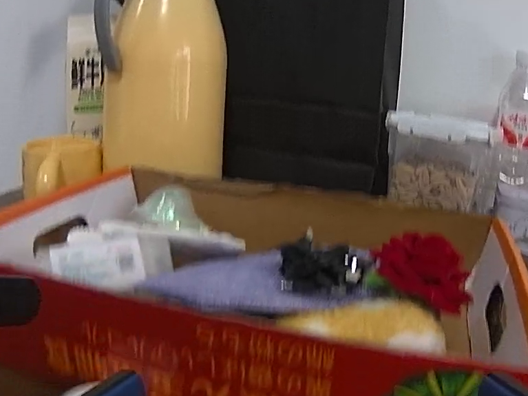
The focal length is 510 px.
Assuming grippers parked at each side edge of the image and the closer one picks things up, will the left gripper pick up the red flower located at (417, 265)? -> no
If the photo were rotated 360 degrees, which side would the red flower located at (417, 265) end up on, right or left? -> right
